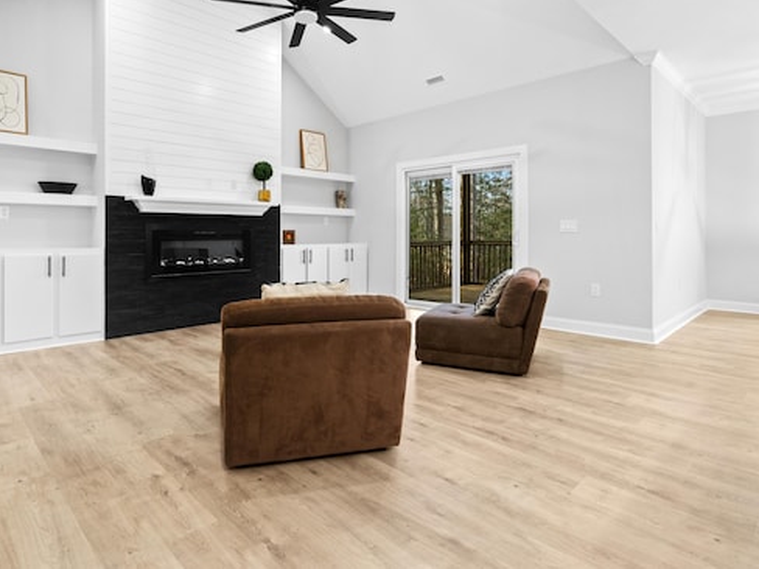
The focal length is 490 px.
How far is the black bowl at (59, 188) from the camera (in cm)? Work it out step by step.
Edge pixels: (37, 184), (77, 186)
Physical size ≈ 39.9 cm
Size in pixels = √((77 - 37)² + (186 - 184)²) = 40 px
Distance from the camera = focal length · physical size / size in pixels = 490 · 39.9 / 40 = 488.8 cm
